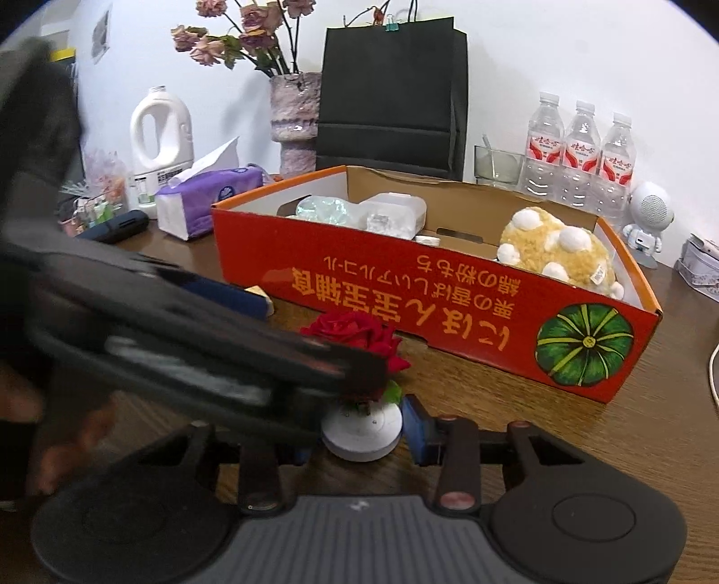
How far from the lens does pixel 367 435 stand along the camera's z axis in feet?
0.447

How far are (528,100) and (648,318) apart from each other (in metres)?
0.486

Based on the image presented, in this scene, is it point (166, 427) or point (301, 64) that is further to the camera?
point (301, 64)

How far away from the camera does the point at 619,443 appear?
0.140 meters

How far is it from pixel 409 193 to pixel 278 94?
39.1cm

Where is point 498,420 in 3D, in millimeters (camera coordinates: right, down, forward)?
(73, 51, 163)

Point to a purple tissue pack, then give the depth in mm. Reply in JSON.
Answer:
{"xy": [202, 202], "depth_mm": 362}

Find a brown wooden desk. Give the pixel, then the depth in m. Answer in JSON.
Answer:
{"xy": [629, 449], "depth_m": 0.135}

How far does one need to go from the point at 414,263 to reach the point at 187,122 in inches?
20.68

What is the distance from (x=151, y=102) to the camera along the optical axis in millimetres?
375

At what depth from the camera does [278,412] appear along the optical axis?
0.079 metres

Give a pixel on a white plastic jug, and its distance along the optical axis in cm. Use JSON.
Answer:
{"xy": [160, 135], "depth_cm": 43.7}

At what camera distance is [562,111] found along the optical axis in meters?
0.388

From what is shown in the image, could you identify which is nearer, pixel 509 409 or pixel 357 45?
pixel 509 409

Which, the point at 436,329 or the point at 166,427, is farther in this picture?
the point at 436,329

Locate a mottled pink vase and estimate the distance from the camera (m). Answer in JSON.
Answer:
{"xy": [295, 117], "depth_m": 0.544}

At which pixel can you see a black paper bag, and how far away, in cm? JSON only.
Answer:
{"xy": [391, 95], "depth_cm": 44.0}

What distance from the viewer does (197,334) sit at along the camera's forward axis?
0.217 ft

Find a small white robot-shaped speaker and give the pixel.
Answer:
(647, 220)

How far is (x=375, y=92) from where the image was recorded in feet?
1.476

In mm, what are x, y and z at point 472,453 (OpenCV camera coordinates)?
(27, 32, 74)

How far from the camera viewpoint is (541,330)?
164 millimetres

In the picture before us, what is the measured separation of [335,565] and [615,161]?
0.566m
